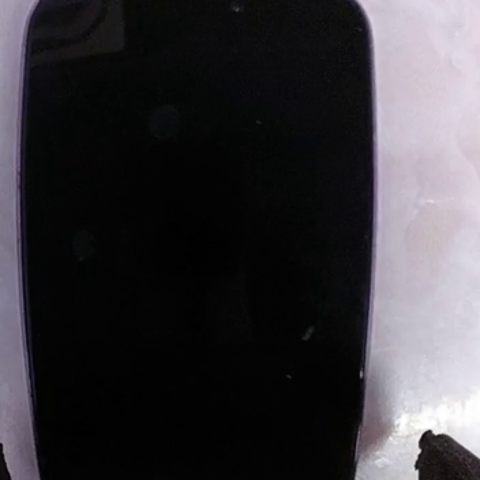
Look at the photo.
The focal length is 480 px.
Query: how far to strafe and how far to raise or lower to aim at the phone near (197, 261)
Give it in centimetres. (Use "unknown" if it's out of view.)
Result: 0.3 centimeters left and 4.0 centimeters up in the tool frame.
